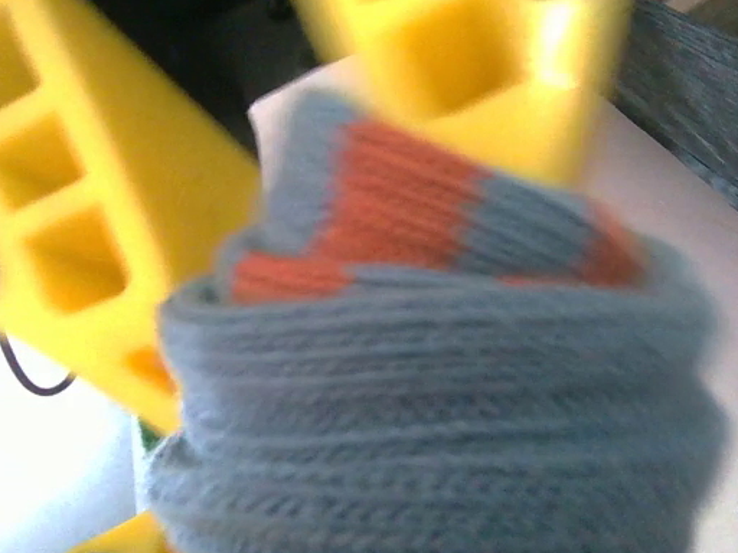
Q1. i need the depth for point x=2, y=199
[1] 7 centimetres [2] 12 centimetres
A1. 1

Q2. What is the depth value of point x=54, y=291?
[1] 14 centimetres [2] 7 centimetres [3] 65 centimetres [4] 31 centimetres
A2. 2

Q3. Measure how much further back point x=658, y=162 is relative to point x=424, y=88.
[1] 22 centimetres [2] 5 centimetres [3] 10 centimetres [4] 2 centimetres
A3. 1

Q4. What's the spatial distance between point x=2, y=199 and point x=424, y=88?
[1] 9 centimetres [2] 5 centimetres
A4. 2

